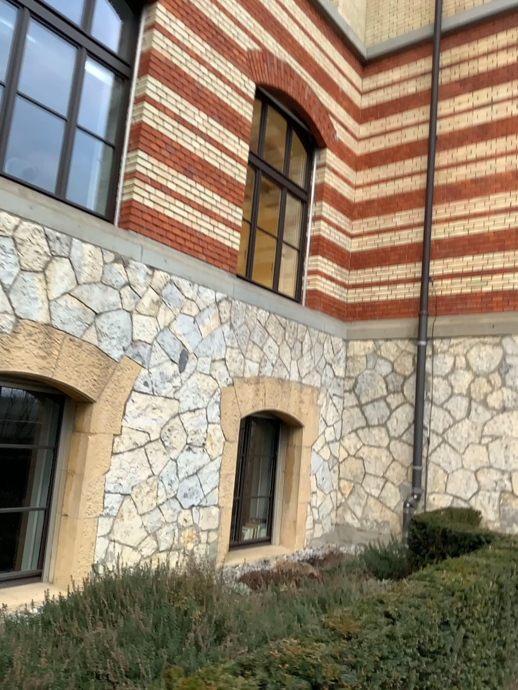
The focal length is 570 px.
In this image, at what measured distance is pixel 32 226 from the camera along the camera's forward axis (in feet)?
14.2

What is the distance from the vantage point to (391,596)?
244 cm

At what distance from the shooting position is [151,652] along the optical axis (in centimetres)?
266

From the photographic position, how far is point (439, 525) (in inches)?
187

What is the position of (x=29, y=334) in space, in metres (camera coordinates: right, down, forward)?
(-1.73, -0.02, 4.32)

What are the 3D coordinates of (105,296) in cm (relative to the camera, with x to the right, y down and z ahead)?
(-132, -35, 492)

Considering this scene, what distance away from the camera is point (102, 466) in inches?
191

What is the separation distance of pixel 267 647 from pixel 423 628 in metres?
0.78

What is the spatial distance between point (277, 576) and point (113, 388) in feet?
6.73

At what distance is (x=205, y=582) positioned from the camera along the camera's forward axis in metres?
3.45

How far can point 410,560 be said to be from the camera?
478 cm

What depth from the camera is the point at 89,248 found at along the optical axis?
479 centimetres

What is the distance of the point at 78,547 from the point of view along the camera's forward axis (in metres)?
4.73

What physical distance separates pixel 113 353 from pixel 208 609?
2.48 meters

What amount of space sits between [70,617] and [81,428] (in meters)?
2.04

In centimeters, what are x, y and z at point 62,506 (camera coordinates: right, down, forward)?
(-165, 143, 481)
